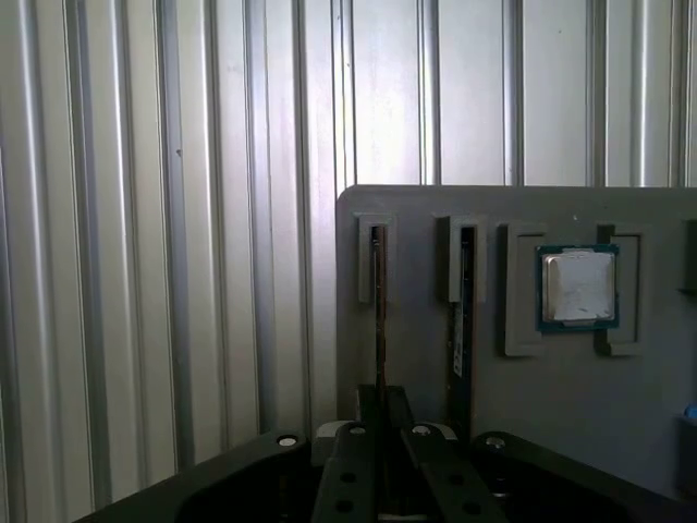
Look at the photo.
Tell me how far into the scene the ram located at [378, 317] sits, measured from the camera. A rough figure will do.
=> 19 cm
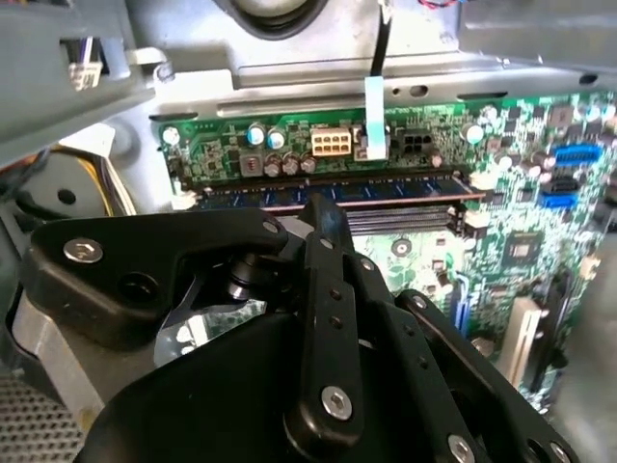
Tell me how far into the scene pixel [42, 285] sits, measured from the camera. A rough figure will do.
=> 6 cm
